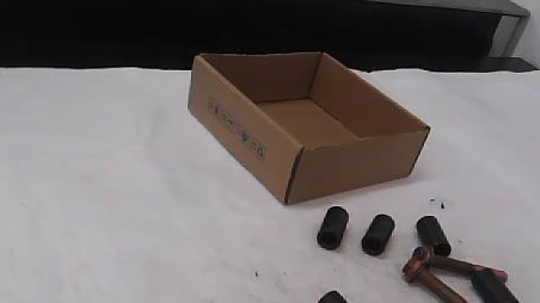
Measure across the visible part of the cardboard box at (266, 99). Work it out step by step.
Physical size ≈ 18.6 cm
Edges: (203, 54), (380, 182)
Apparent size = sqrt((380 - 203)^2 + (182 - 54)^2) = 218 px
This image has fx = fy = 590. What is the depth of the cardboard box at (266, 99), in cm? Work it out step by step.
Depth = focal length * physical size / apparent size = 590 * 18.6 / 218 = 50.3 cm
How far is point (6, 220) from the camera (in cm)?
35.6
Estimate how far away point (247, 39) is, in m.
0.694
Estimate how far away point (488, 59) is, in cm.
87.4
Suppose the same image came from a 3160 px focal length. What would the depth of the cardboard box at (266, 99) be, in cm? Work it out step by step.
Depth = focal length * physical size / apparent size = 3160 * 18.6 / 218 = 269.6 cm
